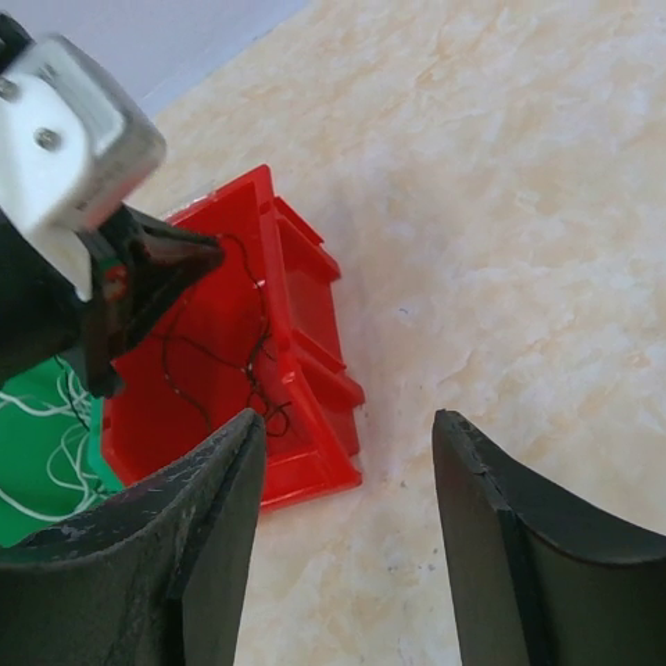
Please estimate the fingertips' distance from the green bin near <7, 465>. (in meters) Answer in JSON.
Answer: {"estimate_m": 0.326}
Does the end effector need a leftward or rightward shift to align with the red bin near <314, 272>? Answer in JSON.
Answer: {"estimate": "left"}
